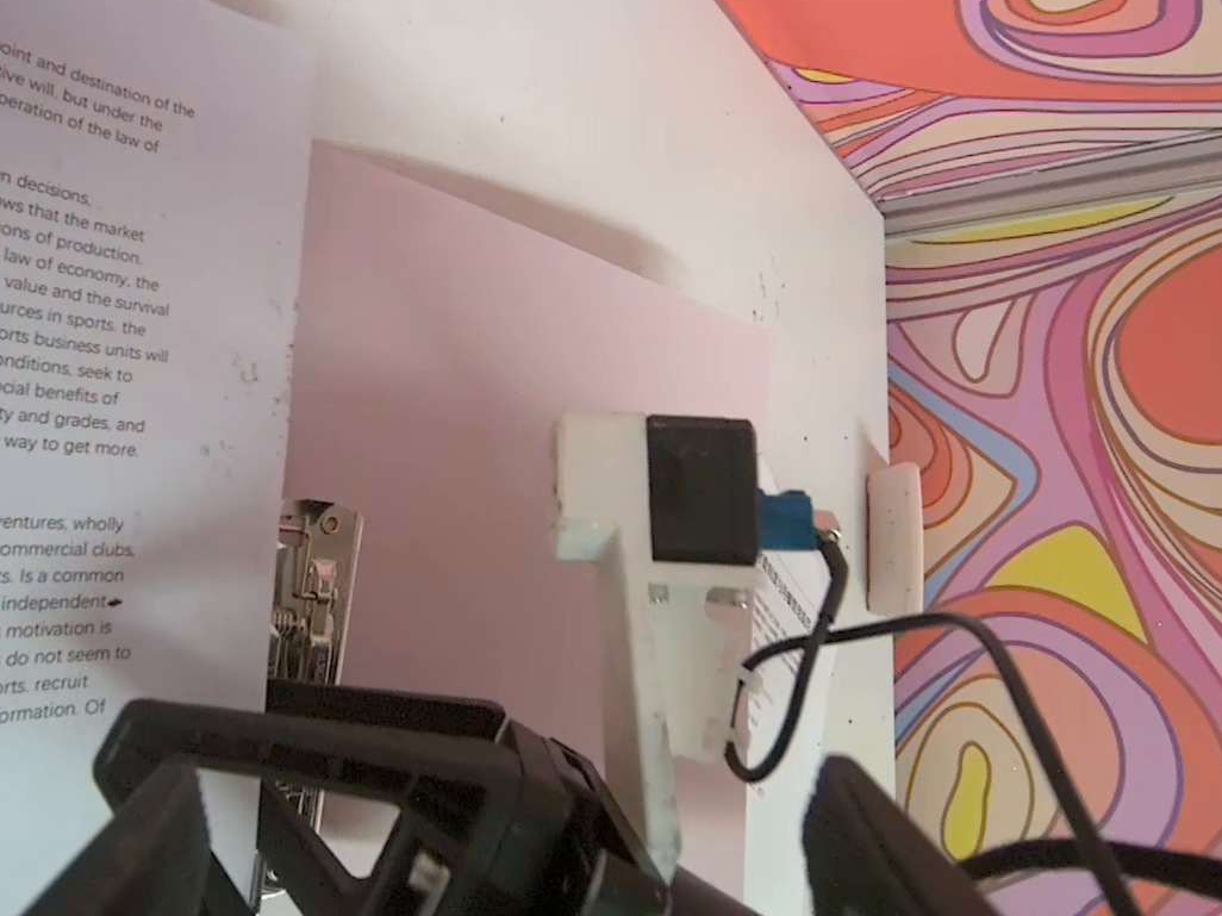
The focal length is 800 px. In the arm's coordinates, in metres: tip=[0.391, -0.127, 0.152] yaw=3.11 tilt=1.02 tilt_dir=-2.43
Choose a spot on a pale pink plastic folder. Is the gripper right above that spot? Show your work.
Pale pink plastic folder: pixel (466, 330)
Spot straight below the gripper: (16, 664)
Error right in the image ≈ 0.150 m
Error up in the image ≈ 0.093 m
Image right, in the arm's axes = (cos(yaw), sin(yaw)) = (cos(3.11), sin(3.11)) = (-1.000, 0.032)
Image up, in the arm's axes = (-sin(yaw), cos(yaw)) = (-0.032, -1.000)
Move = error right × image right + error up × image up = 0.150 × (-1.000, 0.032) + 0.093 × (-0.032, -1.000) = (-0.153, -0.088) m
New position = tip + move = (0.391, -0.127) + (-0.153, -0.088) = (0.238, -0.215) m
Length of the move = √((-0.153)² + (-0.088)²) = 0.177 m
Lined up (within 0.02 m)? 0.177 ≥ 0.02, so no
